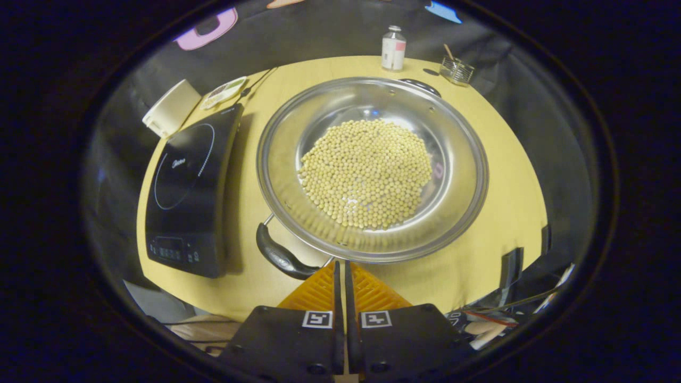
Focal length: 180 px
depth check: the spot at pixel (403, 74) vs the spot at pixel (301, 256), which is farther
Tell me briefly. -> Farther: the spot at pixel (403, 74)
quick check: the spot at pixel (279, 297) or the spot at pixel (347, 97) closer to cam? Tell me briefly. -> Looks like the spot at pixel (279, 297).
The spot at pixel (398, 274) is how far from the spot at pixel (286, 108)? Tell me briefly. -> 30.2 cm or so.
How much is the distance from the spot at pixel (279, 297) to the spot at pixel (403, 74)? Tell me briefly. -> Straight line: 63.1 cm.
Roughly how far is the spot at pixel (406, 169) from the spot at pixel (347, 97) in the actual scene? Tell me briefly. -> Just about 16.1 cm.
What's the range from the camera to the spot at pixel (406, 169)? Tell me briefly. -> About 22.7 cm.
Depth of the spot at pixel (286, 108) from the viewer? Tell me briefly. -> Estimated at 20.3 cm.
